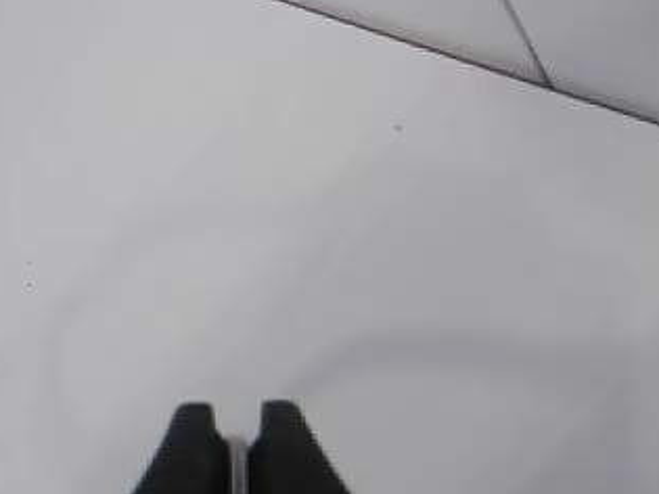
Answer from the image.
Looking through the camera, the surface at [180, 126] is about 529 mm away.
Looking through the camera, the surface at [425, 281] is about 388 mm away.
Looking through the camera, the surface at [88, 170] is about 550 mm away.
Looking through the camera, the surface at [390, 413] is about 360 mm away.
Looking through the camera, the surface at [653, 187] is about 361 mm away.
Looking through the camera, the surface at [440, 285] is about 383 mm away.
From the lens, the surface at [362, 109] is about 461 mm away.
